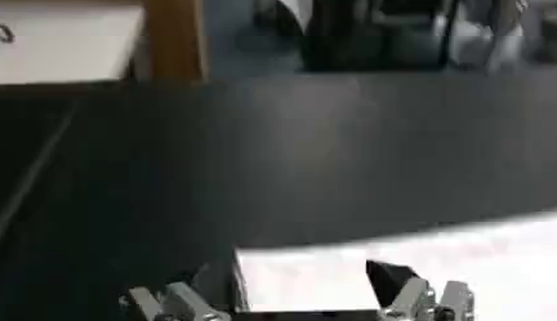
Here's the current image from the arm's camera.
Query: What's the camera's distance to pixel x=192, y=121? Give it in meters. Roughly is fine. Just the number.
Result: 0.52
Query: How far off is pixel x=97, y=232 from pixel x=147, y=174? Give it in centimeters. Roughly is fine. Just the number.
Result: 9
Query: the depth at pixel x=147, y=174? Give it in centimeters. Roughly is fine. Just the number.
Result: 43
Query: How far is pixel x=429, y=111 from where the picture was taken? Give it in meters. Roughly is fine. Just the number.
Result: 0.55
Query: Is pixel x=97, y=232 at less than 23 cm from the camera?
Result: no
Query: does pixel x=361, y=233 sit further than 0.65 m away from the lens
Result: no
